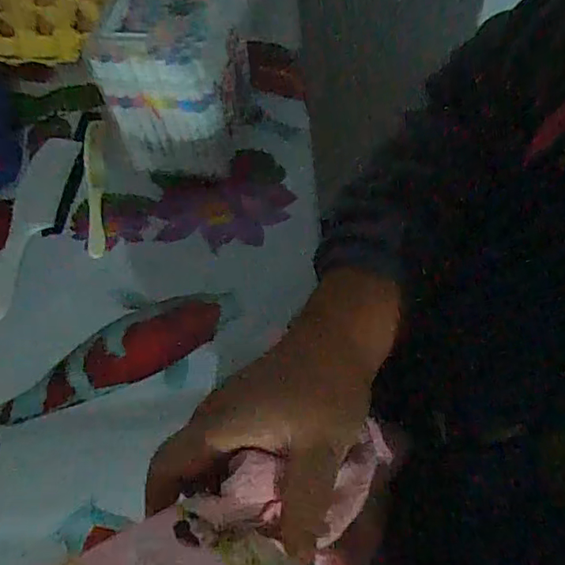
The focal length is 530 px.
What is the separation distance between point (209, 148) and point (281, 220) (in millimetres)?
100

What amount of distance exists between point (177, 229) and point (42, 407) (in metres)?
0.21

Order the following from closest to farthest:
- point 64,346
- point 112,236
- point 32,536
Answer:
point 32,536, point 64,346, point 112,236

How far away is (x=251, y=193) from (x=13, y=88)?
1.111 ft

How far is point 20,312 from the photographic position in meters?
0.50

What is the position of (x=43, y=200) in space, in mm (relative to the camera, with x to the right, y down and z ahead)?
(-253, -86, 556)

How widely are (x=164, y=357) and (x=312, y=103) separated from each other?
275 mm

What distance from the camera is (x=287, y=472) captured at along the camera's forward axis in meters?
0.26

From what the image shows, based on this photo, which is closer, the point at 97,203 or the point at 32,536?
the point at 32,536

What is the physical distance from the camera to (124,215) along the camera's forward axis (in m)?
0.54

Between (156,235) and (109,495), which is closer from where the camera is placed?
(109,495)

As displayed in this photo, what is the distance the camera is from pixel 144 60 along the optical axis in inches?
17.87

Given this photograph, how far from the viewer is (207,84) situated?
1.527ft

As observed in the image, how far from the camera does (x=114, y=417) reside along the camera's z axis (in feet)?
1.40

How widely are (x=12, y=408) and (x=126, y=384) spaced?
9.9cm

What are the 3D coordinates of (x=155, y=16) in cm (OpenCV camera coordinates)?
(-11.3, -23.2, 47.5)

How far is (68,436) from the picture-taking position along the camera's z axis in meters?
0.42

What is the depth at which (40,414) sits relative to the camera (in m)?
0.44

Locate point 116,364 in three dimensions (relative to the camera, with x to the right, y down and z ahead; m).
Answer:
(-0.147, 0.072, 0.460)

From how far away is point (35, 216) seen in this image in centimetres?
55.0

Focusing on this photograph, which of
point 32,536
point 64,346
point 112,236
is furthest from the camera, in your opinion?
point 112,236

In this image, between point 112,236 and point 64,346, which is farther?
point 112,236

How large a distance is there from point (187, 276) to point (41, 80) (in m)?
0.36
